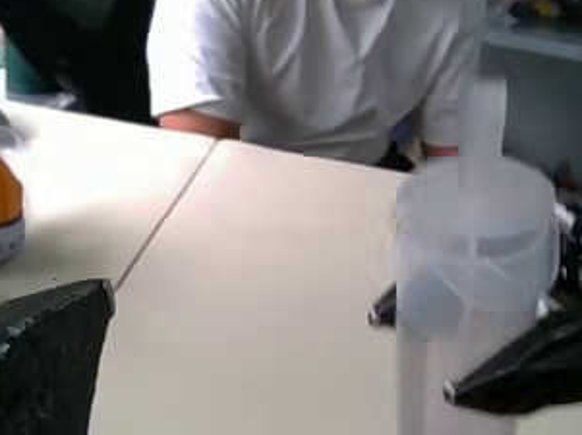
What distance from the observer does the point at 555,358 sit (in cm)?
19.9

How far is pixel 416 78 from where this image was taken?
1064 millimetres

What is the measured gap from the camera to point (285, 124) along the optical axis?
1020mm

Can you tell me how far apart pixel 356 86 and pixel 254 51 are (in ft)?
0.493

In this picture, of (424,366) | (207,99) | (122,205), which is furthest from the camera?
(207,99)

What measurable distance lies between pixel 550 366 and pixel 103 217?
0.445 meters

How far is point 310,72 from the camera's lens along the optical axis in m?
0.991

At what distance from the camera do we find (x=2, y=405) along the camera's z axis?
69mm

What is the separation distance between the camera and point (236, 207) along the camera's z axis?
25.00 inches

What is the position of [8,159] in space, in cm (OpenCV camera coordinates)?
(-23.8, -4.8, 65.0)

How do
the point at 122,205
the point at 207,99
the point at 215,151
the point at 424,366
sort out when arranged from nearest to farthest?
the point at 424,366
the point at 122,205
the point at 215,151
the point at 207,99

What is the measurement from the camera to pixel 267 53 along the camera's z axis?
96.1cm

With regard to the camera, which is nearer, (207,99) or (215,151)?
(215,151)

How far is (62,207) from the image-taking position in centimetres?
59.1

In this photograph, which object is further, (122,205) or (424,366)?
(122,205)

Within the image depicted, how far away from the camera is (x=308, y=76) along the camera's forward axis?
99.2cm

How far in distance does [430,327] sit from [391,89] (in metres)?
0.879

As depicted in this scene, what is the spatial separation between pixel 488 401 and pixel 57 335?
0.149 m

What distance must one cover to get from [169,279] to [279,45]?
50.9cm

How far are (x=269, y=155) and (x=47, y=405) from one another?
68.5 centimetres

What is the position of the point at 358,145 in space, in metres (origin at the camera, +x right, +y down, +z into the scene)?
(0.096, -0.100, 1.087)

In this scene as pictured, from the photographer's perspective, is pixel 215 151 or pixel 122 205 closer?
pixel 122 205

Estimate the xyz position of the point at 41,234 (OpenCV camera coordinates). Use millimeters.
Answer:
(-179, 13, 552)
